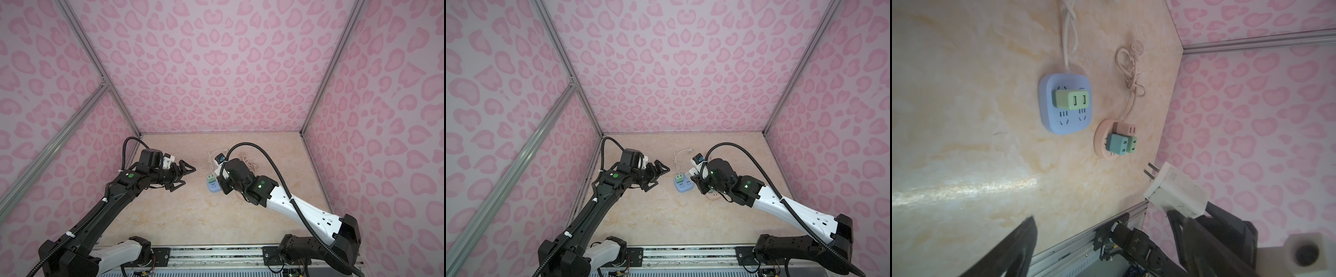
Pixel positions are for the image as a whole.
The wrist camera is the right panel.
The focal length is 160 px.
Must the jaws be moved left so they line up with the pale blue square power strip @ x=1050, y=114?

Yes.

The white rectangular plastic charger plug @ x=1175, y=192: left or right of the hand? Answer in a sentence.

Relative to the end effector, the white rectangular plastic charger plug @ x=1175, y=192 falls on the right.

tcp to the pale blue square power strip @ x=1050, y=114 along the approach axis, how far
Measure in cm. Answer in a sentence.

The along-axis distance from the fingertips to the pale blue square power strip @ x=1050, y=114 works out to 18.3 cm.

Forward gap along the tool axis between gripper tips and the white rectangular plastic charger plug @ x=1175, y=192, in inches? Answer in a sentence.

Projected onto the approach axis, the distance from the fingertips to the white rectangular plastic charger plug @ x=1175, y=192 comes to 2.5 in.

